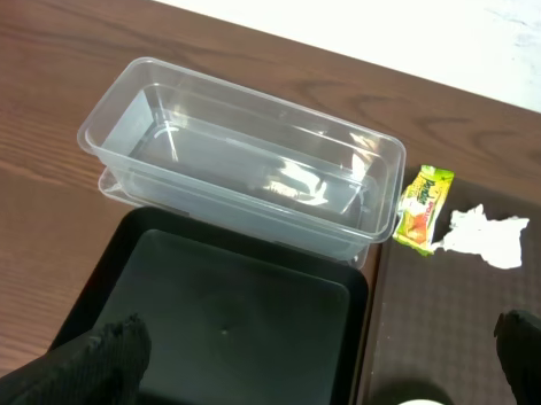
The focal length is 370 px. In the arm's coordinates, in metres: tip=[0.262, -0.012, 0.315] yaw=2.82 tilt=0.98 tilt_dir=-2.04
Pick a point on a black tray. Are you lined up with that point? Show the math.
Black tray: at (250, 306)
Going straight down, the gripper lands at: (248, 387)
Error right in the image ≈ -0.005 m
Error up in the image ≈ 0.078 m
Image right, in the arm's axes = (cos(yaw), sin(yaw)) = (cos(2.82), sin(2.82)) = (-0.949, 0.316)
Image up, in the arm's axes = (-sin(yaw), cos(yaw)) = (-0.316, -0.949)
Move = error right × image right + error up × image up = -0.005 × (-0.949, 0.316) + 0.078 × (-0.316, -0.949) = (-0.020, -0.076) m
Target = tip + move = (0.262, -0.012) + (-0.020, -0.076) = (0.242, -0.088) m
Length of the move = √((-0.020)² + (-0.076)²) = 0.079 m
Lined up (within 0.02 m)? 0.079 ≥ 0.02, so no
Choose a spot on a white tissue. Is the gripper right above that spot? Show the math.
White tissue: at (480, 236)
Going straight down, the gripper lands at: (248, 387)
Error right in the image ≈ 0.277 m
Error up in the image ≈ 0.177 m
Image right, in the arm's axes = (cos(yaw), sin(yaw)) = (cos(2.82), sin(2.82)) = (-0.949, 0.316)
Image up, in the arm's axes = (-sin(yaw), cos(yaw)) = (-0.316, -0.949)
Move = error right × image right + error up × image up = 0.277 × (-0.949, 0.316) + 0.177 × (-0.316, -0.949) = (-0.319, -0.080) m
Target = tip + move = (0.262, -0.012) + (-0.319, -0.080) = (-0.057, -0.092) m
Length of the move = √((-0.319)² + (-0.080)²) = 0.329 m
Lined up (within 0.02 m)? 0.329 ≥ 0.02, so no
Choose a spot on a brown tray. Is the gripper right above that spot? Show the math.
Brown tray: at (445, 295)
Going straight down, the gripper lands at: (248, 387)
Error right in the image ≈ 0.227 m
Error up in the image ≈ 0.104 m
Image right, in the arm's axes = (cos(yaw), sin(yaw)) = (cos(2.82), sin(2.82)) = (-0.949, 0.316)
Image up, in the arm's axes = (-sin(yaw), cos(yaw)) = (-0.316, -0.949)
Move = error right × image right + error up × image up = 0.227 × (-0.949, 0.316) + 0.104 × (-0.316, -0.949) = (-0.248, -0.027) m
Target = tip + move = (0.262, -0.012) + (-0.248, -0.027) = (0.014, -0.039) m
Length of the move = √((-0.248)² + (-0.027)²) = 0.249 m
Lined up (within 0.02 m)? 0.249 ≥ 0.02, so no
